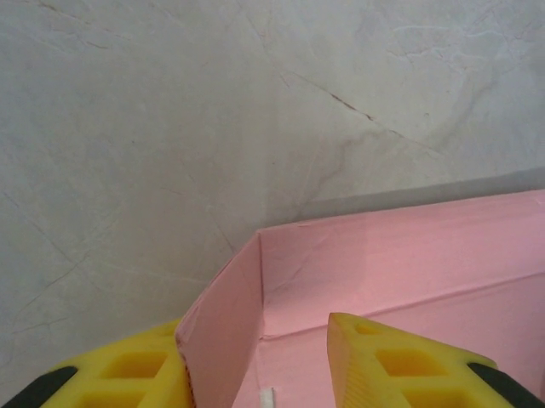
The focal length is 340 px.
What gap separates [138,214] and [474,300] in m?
0.13

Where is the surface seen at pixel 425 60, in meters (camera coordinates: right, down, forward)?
(0.059, -0.054, 0.124)

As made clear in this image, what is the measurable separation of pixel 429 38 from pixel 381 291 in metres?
0.10

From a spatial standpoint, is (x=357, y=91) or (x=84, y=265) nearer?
(x=84, y=265)

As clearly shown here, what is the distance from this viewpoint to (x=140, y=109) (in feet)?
0.32

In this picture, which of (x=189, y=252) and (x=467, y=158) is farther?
(x=467, y=158)

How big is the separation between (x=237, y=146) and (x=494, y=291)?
12.2 cm

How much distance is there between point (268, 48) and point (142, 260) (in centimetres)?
7.8

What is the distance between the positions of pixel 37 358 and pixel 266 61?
4.41 inches

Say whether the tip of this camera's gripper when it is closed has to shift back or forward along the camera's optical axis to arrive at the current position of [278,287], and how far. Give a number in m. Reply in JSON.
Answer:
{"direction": "forward", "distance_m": 0.018}

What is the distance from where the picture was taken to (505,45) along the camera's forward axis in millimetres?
134

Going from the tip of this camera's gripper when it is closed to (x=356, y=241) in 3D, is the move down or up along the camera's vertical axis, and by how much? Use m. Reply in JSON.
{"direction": "up", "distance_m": 0.022}

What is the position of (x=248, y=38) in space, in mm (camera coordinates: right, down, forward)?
(-6, -53, 105)

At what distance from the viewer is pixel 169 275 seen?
0.10 m

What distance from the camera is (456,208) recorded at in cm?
12.9

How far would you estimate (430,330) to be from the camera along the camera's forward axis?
0.13m

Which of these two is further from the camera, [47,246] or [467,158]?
[467,158]

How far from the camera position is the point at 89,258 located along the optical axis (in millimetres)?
97

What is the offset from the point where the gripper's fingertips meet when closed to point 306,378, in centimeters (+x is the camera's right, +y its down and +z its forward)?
(1.3, 2.6, 2.4)

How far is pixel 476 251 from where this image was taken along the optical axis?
13.3cm

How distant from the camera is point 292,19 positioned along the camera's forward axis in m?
0.11

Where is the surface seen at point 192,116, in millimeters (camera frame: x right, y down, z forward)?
(-23, -27, 102)

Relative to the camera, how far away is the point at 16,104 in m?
0.09

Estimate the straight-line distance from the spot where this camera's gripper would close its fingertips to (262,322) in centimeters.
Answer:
1.8

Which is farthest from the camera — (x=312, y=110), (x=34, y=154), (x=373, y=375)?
(x=312, y=110)

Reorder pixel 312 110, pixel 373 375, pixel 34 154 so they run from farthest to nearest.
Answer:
pixel 312 110
pixel 34 154
pixel 373 375

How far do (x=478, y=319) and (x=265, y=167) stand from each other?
0.362 feet
